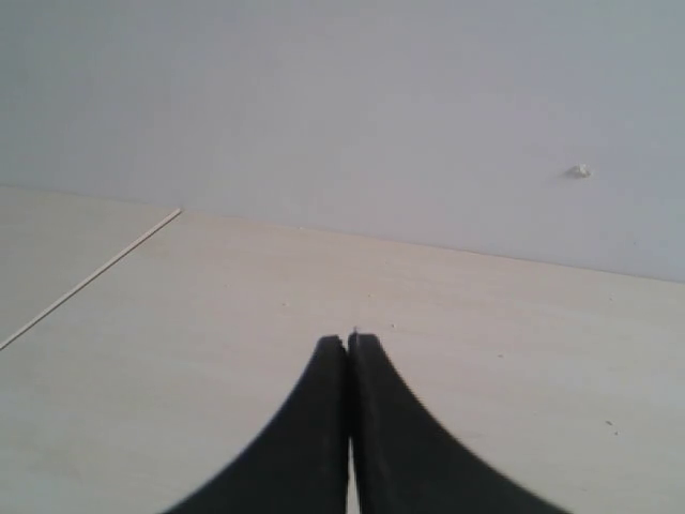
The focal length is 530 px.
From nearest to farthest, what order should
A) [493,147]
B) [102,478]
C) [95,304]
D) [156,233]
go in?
[102,478]
[95,304]
[493,147]
[156,233]

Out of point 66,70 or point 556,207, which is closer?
point 556,207

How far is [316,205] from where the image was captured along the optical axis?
73.2 cm

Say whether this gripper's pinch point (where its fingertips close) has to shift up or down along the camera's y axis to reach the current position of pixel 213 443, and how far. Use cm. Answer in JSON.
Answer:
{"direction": "down", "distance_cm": 12.1}

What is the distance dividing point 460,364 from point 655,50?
1.278 feet

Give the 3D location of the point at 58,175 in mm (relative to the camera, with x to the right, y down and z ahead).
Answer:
(-425, -88, 801)

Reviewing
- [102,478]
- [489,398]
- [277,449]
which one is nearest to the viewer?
[277,449]

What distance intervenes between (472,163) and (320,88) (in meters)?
0.211

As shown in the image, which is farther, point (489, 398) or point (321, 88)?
point (321, 88)

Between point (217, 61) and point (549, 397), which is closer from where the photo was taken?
point (549, 397)

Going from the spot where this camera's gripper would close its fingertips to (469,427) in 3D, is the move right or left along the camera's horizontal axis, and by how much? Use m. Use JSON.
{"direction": "right", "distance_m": 0.100}

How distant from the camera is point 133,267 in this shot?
2.034ft

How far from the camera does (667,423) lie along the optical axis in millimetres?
435

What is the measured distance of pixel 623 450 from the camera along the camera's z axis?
15.97 inches

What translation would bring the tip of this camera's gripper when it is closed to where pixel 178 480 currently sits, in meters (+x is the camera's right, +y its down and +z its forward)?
(-0.110, 0.133, 0.236)

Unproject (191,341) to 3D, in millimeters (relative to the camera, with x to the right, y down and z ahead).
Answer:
(-140, 101, 496)

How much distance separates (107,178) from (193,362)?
43.0 centimetres

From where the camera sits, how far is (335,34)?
62.1cm

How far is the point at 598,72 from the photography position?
58.1 cm

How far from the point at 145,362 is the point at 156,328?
53 millimetres

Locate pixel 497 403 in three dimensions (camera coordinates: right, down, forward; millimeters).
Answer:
(131, 143, 445)

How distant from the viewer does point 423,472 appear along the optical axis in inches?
2.60

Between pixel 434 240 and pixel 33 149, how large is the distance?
0.601 meters

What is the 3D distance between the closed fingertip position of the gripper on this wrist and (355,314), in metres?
0.440

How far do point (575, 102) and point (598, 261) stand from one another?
21.3 centimetres

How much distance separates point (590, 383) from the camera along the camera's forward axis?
47.6 cm

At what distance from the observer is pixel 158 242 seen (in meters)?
0.684
